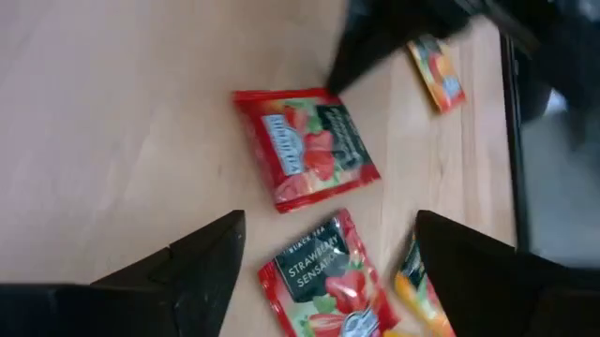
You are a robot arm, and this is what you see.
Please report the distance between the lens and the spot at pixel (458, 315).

about 0.083 m

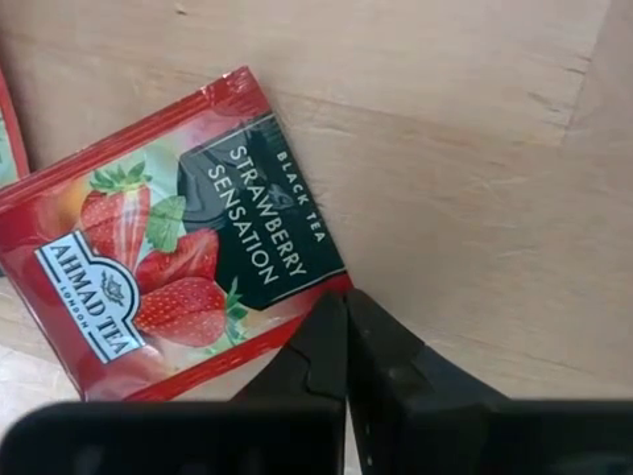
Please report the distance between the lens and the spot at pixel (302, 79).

about 0.094 m

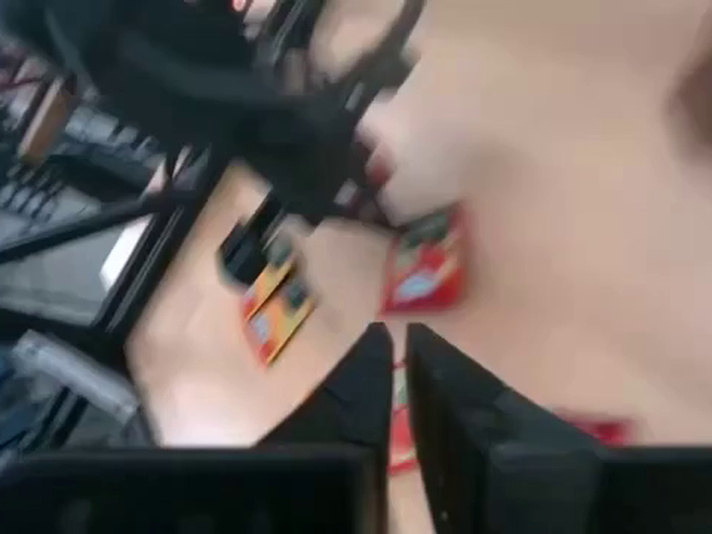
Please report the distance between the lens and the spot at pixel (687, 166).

about 0.243 m

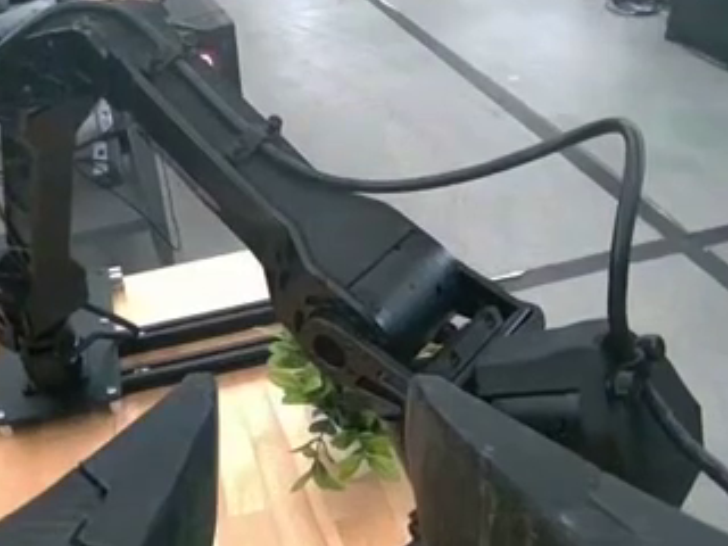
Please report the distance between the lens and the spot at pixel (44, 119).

about 0.449 m

